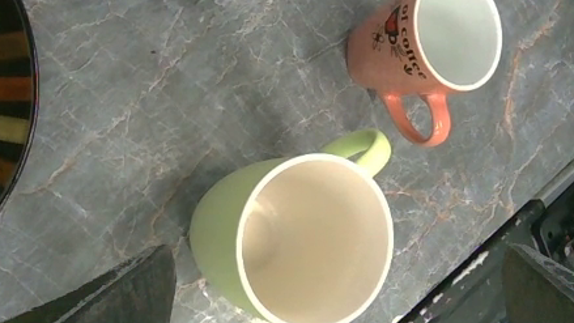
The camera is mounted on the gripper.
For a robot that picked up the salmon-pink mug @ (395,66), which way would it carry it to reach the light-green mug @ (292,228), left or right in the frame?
Left
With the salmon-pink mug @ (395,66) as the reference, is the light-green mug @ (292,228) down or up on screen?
Down
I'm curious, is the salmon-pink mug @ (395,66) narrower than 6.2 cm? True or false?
False
